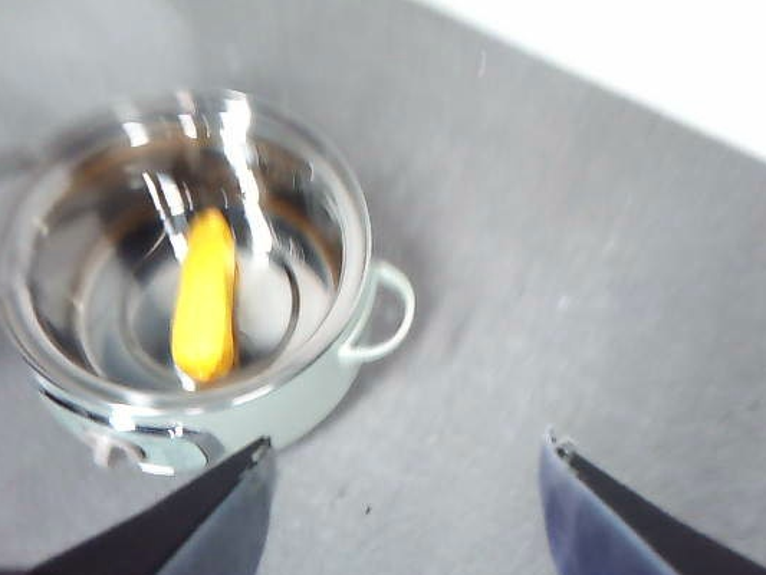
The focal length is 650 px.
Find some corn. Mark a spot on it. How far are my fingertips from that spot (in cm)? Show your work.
Where the fingertips would meet: at (423, 484), depth ≈ 12.3 cm
Corn: at (207, 296), depth ≈ 46.5 cm
Ahead = object depth - fingertip depth = 46.5 - 12.3 = 34.2 cm
Right of the fingertips ≈ -15.2 cm
Down from the fingertips ≈ -5.2 cm
Distance = sqrt(ahead^2 + right^2 + down^2) = sqrt(34.2^2 + (-15.2)^2 + (-5.2)^2) = 37.8 cm
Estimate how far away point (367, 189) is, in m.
0.620
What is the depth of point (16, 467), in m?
0.477
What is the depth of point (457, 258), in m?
0.599
